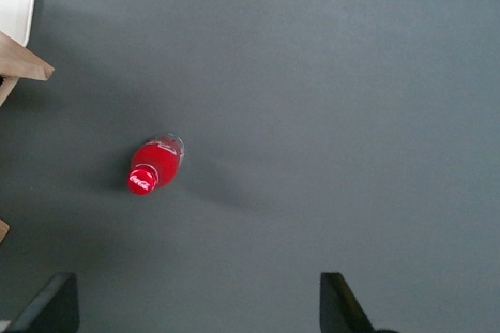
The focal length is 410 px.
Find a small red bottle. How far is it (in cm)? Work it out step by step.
Pixel: (156, 161)
Opposite edges: (139, 148), (171, 180)
Apparent span = sqrt((171 - 139)^2 + (180 - 148)^2) = 45 px
Real span: about 5.5 cm
Distance from the camera = focal length * real span / apparent span = 410 * 5.5 / 45 = 50.1 cm
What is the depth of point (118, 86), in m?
0.58
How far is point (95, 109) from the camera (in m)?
0.58
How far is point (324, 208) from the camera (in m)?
0.61
